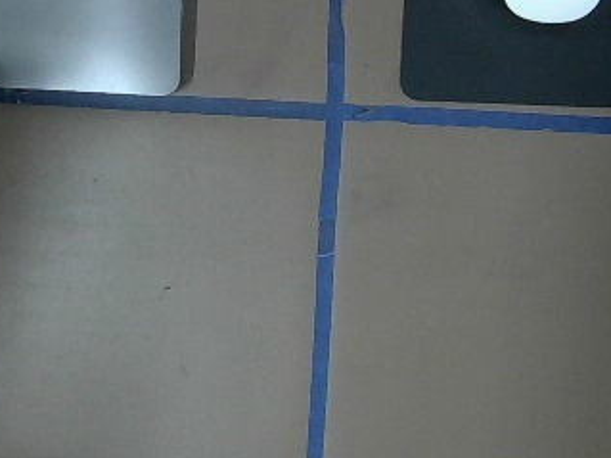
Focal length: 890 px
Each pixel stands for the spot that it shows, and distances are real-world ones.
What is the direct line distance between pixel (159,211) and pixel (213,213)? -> 0.032 metres
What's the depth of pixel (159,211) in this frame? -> 0.531 metres
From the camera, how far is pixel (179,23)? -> 0.503 metres
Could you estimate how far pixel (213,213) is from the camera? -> 0.529 metres
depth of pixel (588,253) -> 0.521 metres
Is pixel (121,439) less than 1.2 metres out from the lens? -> Yep
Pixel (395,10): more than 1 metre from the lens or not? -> Nope
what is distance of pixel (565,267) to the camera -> 0.524 metres
